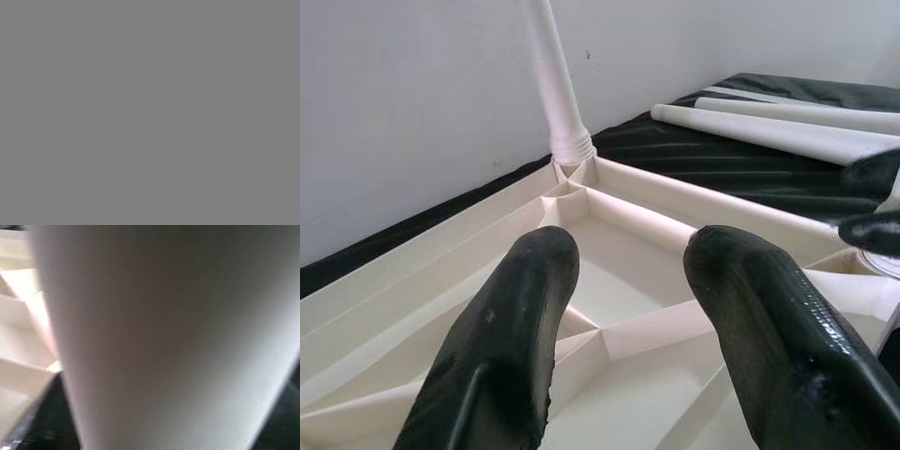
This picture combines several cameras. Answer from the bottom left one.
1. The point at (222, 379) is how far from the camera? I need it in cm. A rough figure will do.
Around 5 centimetres.
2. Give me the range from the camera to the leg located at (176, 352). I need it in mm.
Around 49 millimetres.
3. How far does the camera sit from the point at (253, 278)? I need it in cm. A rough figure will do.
Around 4 centimetres.
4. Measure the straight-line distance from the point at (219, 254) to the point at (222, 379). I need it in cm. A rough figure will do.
Around 3 centimetres.
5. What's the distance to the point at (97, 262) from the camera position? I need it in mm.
Around 44 millimetres.
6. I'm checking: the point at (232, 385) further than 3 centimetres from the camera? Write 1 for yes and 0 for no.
1
